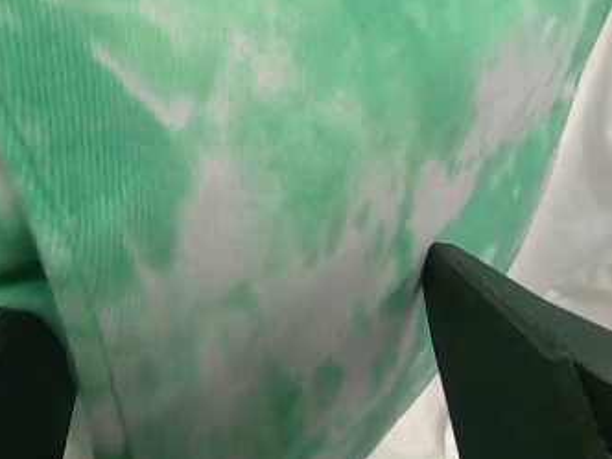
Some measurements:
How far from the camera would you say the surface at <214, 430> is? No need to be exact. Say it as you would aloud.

Twelve centimetres

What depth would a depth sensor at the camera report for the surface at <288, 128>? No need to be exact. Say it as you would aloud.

Ten centimetres

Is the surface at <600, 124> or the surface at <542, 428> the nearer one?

The surface at <542, 428>

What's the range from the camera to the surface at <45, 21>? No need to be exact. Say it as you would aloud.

Eight centimetres

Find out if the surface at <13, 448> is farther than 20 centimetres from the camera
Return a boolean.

False

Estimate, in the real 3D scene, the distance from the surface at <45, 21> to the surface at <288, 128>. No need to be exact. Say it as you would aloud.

Four centimetres

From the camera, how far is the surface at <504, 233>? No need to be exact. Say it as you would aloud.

Eighteen centimetres

